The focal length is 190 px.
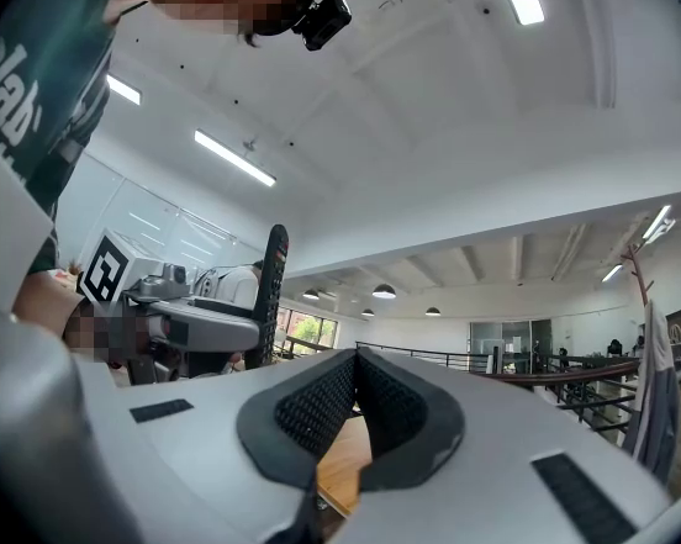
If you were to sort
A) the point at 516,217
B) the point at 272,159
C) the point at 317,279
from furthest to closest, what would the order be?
the point at 317,279, the point at 272,159, the point at 516,217

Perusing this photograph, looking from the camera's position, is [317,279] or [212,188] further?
[317,279]

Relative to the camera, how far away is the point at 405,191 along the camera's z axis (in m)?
2.164

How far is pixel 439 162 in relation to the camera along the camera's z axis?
1.896m

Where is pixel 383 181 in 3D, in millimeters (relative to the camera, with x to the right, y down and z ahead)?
(628, -1354, 2565)

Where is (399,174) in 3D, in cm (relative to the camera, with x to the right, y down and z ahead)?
(82.0, -138.5, 236.0)

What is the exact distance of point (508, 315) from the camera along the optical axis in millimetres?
4723

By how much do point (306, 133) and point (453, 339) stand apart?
708.5cm

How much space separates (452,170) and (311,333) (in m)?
6.844

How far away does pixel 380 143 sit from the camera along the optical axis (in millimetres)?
2335

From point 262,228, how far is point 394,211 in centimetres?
290.5

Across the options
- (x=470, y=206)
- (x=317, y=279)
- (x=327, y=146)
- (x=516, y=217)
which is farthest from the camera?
(x=317, y=279)

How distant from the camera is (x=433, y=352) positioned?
19.227ft

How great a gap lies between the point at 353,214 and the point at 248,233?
2.253m

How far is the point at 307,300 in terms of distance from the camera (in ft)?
22.269

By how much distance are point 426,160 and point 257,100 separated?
2.551m

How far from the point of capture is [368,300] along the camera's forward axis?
24.455 ft

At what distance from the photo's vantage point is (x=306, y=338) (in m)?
7.006

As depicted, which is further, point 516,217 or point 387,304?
point 387,304

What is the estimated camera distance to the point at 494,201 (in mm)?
1299

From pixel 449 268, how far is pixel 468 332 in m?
2.401

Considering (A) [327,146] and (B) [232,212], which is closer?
(A) [327,146]

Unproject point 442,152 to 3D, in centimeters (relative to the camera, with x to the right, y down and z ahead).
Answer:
(129.7, -153.9, 191.7)
